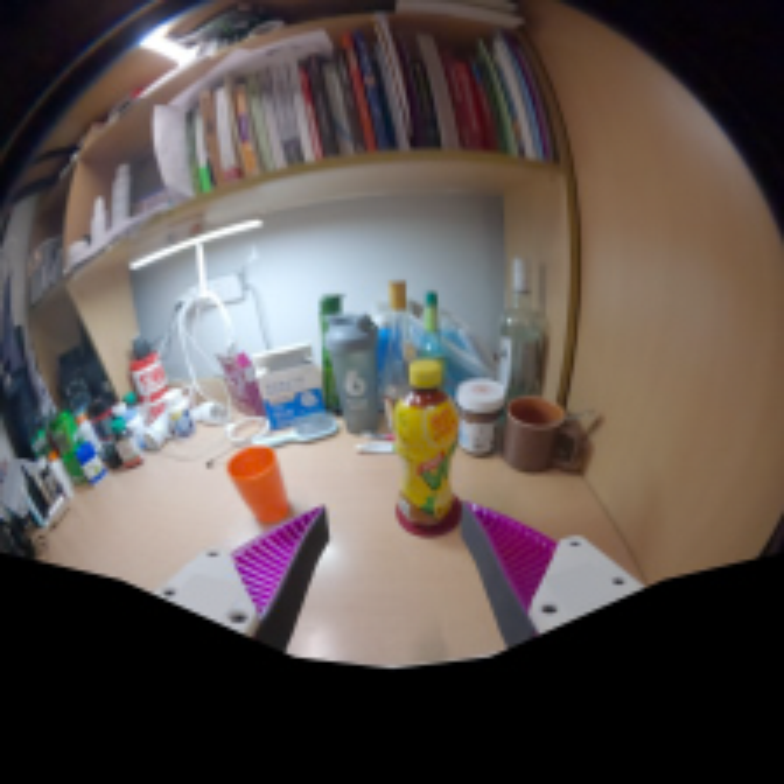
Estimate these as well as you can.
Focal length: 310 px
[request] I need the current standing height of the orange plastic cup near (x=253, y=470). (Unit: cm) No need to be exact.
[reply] roughly 9 cm
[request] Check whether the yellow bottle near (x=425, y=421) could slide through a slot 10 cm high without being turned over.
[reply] no
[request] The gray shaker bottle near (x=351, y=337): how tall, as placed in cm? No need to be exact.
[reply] roughly 21 cm
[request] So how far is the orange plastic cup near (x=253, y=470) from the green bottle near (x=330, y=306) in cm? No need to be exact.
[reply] roughly 33 cm
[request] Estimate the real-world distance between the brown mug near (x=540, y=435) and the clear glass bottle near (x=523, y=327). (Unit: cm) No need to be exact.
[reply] roughly 19 cm
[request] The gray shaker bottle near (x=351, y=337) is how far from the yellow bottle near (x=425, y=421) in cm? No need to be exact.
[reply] roughly 25 cm
